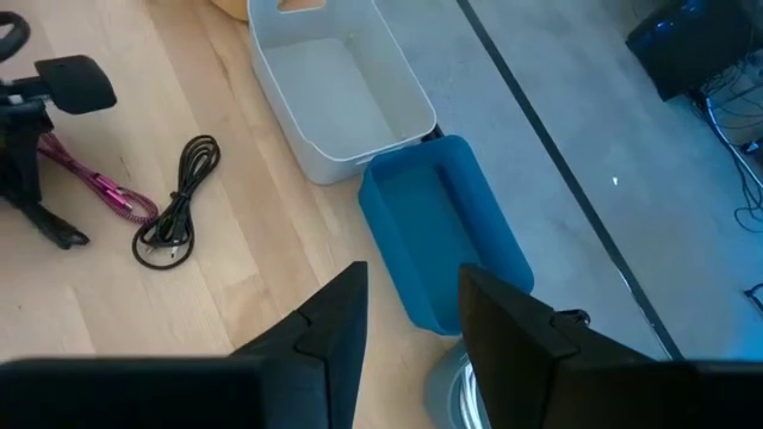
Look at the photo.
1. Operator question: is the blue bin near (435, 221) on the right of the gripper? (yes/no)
Yes.
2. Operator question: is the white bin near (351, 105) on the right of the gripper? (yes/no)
No.
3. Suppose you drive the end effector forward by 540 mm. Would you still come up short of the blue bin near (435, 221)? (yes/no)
No.
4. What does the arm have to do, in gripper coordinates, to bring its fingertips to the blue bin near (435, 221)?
Right: 55 mm; down: 113 mm; forward: 326 mm.
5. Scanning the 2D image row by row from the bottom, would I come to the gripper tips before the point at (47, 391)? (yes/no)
No.
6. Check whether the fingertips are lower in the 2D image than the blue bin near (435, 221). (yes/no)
Yes.
